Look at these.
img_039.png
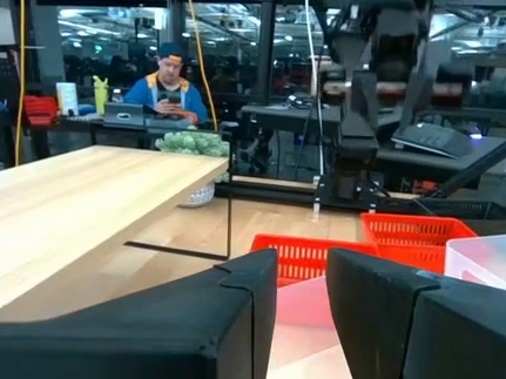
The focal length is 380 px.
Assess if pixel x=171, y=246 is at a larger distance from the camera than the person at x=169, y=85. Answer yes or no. No
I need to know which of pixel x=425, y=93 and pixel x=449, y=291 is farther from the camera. Pixel x=425, y=93 is further.
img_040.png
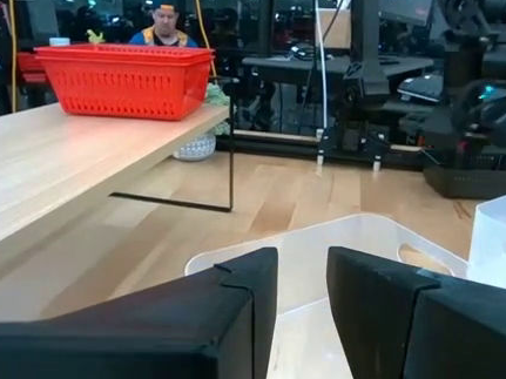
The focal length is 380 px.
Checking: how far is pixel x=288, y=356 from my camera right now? Approximately 29.6 centimeters.
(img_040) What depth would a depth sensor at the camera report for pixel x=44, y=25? I'd estimate 264.7 centimeters.
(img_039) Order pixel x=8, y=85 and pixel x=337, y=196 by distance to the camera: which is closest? Pixel x=337, y=196 is closest.
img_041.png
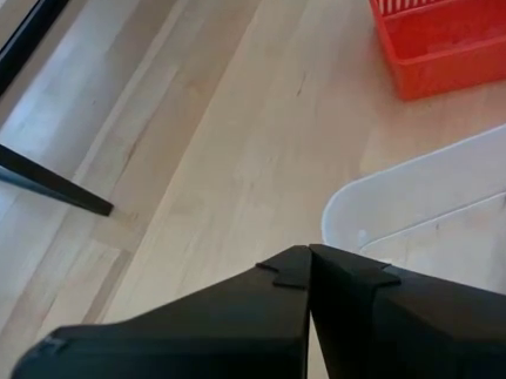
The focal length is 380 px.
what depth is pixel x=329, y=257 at That's 8.8 centimeters.
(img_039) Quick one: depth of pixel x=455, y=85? It's about 44.5 centimeters away.
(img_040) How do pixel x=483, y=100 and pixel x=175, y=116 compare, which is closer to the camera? Pixel x=175, y=116, by the look of it.
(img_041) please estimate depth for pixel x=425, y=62 Roughly 23.6 centimeters.
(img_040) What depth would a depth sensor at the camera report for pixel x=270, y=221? About 53.1 centimeters.
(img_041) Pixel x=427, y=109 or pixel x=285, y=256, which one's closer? Pixel x=285, y=256.
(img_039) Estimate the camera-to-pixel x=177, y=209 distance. Estimated at 74.7 centimeters.
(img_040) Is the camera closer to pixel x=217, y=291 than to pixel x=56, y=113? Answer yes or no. Yes
